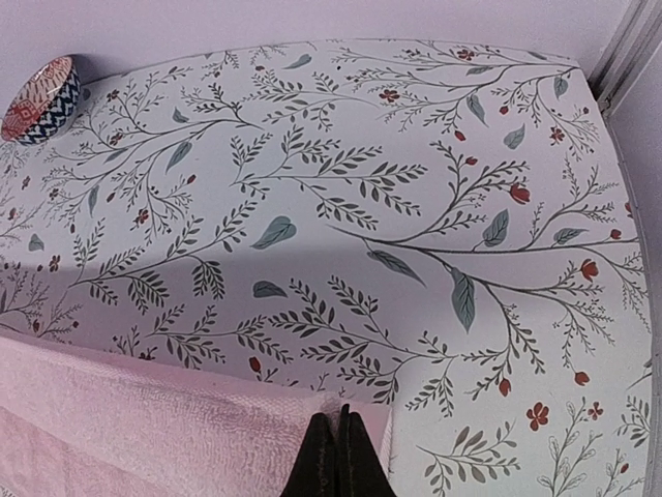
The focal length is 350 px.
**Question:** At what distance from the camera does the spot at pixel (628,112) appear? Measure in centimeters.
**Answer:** roughly 25 cm

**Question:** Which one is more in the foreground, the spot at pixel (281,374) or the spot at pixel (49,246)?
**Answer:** the spot at pixel (281,374)

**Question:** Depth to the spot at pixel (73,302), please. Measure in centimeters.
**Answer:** roughly 24 cm

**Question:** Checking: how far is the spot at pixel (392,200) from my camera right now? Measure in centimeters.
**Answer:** roughly 23 cm

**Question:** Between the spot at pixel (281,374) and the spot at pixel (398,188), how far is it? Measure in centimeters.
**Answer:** roughly 14 cm

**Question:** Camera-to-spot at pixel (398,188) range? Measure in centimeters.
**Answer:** roughly 24 cm

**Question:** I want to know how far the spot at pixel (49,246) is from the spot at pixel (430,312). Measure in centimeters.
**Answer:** roughly 33 cm

